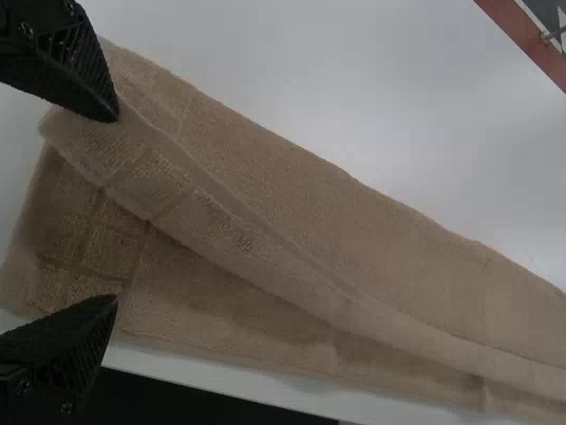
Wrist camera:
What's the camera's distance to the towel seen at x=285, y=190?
About 308 millimetres.
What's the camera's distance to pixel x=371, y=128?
About 405 millimetres.
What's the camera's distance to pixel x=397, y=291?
About 359 millimetres.
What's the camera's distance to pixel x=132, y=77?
About 251 millimetres.
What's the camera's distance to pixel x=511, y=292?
About 467 millimetres.
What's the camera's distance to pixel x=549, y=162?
About 634 millimetres.
